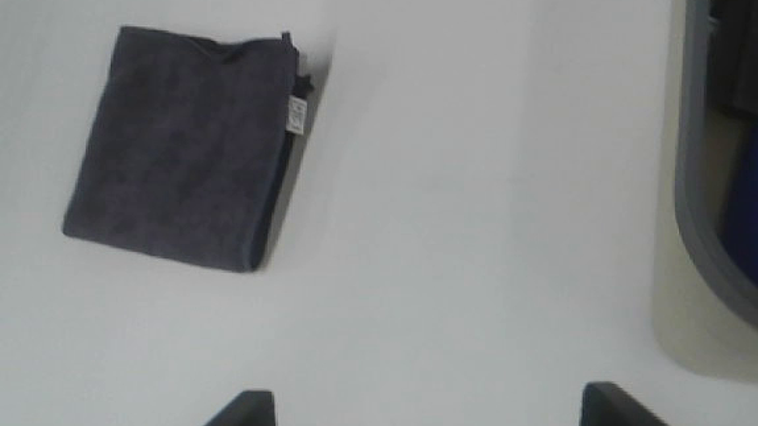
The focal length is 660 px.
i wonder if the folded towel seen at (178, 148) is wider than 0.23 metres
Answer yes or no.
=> no
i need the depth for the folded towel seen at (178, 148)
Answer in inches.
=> 18.7 inches or so.
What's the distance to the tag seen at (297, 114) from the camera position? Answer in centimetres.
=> Estimated at 46.7 centimetres.
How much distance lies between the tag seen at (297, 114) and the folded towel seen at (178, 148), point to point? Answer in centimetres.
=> Approximately 9.0 centimetres.
